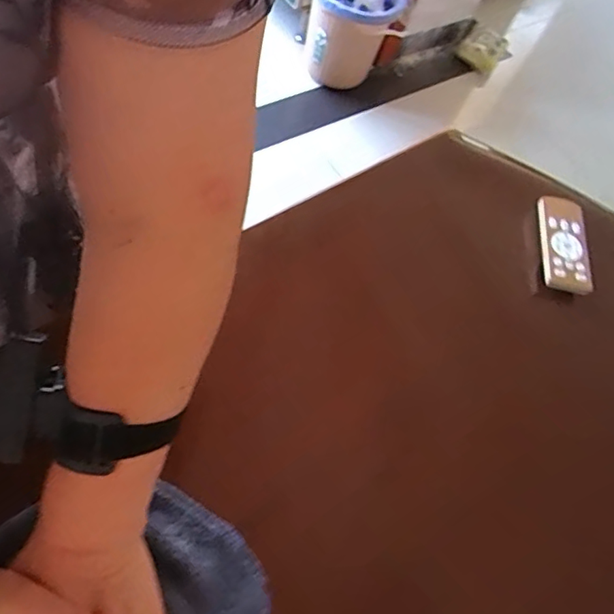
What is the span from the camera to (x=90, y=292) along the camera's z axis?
269mm

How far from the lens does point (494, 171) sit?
60.0 cm

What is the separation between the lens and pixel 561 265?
0.53m

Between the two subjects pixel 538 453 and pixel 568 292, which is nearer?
pixel 568 292

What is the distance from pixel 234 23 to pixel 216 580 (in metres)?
0.33

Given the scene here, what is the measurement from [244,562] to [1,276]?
0.910 feet

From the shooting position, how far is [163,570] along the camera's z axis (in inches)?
13.49

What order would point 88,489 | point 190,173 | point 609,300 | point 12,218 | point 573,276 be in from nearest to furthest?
point 190,173 → point 88,489 → point 12,218 → point 573,276 → point 609,300

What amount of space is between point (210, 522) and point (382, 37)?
5.103 feet

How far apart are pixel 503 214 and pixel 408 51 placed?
1473 mm

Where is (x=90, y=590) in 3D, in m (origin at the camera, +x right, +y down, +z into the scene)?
(-0.123, 0.161, 0.306)

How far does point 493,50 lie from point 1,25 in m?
2.01

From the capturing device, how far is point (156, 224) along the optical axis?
234mm

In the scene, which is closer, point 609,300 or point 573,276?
point 573,276

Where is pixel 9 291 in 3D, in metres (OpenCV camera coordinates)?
(-0.236, -0.013, 0.425)

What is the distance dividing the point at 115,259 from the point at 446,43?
6.447 feet

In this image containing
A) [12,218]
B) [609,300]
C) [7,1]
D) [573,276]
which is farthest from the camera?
[609,300]

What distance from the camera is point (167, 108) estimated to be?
0.679 feet

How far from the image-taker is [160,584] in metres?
0.34

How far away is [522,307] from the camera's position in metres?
0.56

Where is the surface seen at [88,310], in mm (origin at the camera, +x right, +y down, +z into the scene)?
(-110, 2, 270)

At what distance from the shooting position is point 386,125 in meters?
1.69

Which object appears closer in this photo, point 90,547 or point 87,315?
point 87,315
